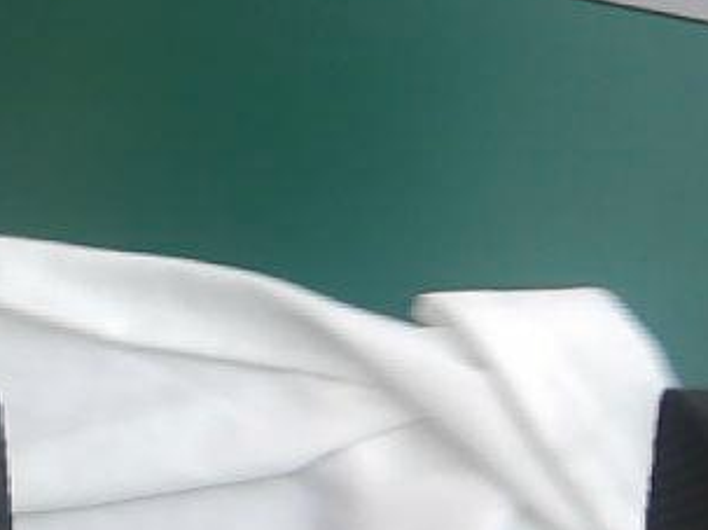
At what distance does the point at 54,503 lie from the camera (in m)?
0.395

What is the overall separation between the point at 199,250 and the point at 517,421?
5.51 inches

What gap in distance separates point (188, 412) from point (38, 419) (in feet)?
0.173

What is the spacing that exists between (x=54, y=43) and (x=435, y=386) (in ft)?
0.763

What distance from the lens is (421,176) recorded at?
455mm

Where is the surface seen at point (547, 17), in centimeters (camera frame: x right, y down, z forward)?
(8.1, -10.3, 47.8)

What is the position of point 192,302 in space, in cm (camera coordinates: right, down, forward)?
(-6.0, 1.4, 42.9)

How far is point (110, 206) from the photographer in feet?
1.526

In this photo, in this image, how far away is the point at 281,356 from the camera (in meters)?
0.416

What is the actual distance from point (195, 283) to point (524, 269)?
0.123m

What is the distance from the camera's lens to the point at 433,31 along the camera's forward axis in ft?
1.578

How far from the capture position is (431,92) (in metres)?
0.469

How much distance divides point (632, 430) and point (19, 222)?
9.82 inches

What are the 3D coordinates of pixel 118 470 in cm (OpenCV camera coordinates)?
(-8.1, 7.0, 40.1)

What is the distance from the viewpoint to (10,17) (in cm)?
50.8

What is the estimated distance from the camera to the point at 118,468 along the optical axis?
0.401 metres

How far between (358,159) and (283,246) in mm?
47

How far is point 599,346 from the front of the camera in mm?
416
